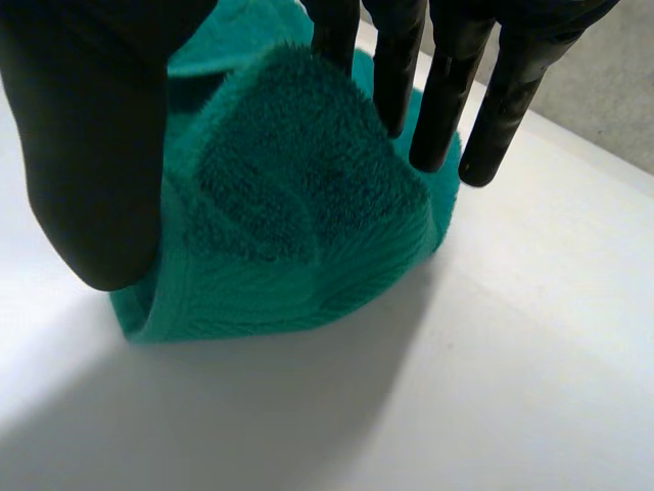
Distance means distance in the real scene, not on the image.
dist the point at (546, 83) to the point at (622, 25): 107 millimetres.
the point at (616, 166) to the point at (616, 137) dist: 72 millimetres.
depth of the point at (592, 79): 577 millimetres.
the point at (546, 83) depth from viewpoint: 604 millimetres.
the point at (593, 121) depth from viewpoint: 598 millimetres.
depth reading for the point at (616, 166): 552 millimetres.
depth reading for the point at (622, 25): 538 millimetres.
